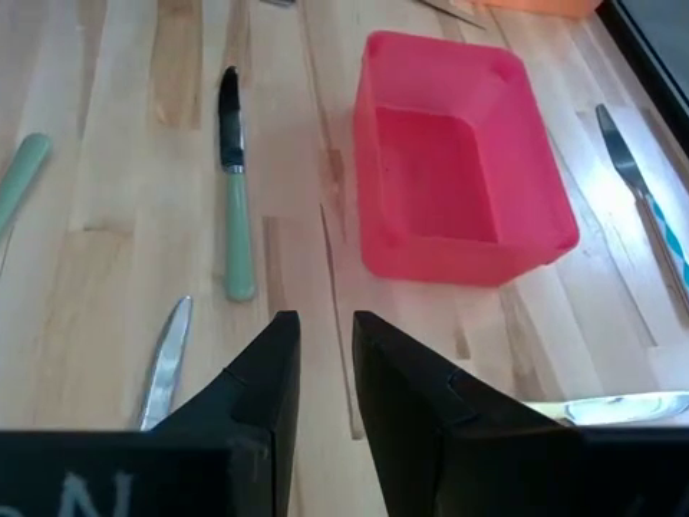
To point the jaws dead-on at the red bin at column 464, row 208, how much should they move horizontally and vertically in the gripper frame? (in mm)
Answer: Right 124 millimeters, then down 39 millimeters
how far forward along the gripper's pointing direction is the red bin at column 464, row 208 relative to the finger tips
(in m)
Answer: Approx. 0.258 meters
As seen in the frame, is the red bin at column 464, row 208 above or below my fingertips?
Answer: Above
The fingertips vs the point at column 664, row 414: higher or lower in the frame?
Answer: Higher
